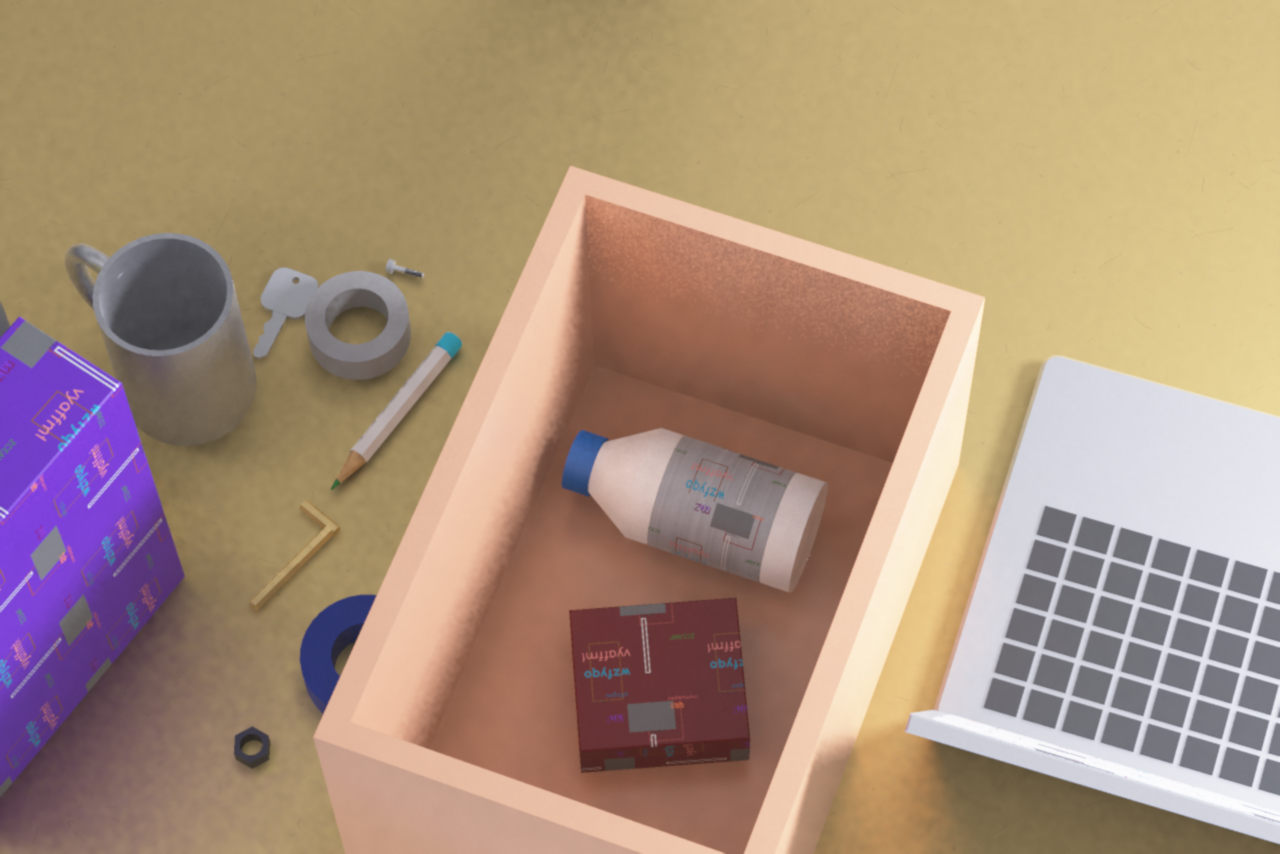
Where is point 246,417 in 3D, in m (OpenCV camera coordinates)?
(-0.197, -0.005, 1.677)

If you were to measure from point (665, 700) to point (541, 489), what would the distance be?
141 mm

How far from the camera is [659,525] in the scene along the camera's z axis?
5.241ft

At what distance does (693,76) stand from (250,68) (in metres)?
0.234

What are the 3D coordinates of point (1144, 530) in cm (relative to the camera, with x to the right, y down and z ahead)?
(24.5, 5.0, 162.8)

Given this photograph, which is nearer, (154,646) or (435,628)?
(435,628)

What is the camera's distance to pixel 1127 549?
63.88 inches

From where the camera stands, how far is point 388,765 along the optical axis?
1.412 metres

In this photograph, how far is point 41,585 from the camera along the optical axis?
1497 millimetres

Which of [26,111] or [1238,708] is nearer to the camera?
[1238,708]

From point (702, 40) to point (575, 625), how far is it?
357 millimetres

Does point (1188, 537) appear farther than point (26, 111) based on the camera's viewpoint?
No

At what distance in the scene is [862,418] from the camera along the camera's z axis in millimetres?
1627

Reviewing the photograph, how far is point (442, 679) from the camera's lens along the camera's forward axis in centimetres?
157.2

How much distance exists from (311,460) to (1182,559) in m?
0.430

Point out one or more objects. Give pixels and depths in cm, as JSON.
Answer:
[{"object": "pencil", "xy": [400, 405], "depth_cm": 166.7}, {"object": "bolt", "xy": [394, 267], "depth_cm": 170.9}]

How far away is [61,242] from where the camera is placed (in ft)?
5.656

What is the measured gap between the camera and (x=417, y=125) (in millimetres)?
1753
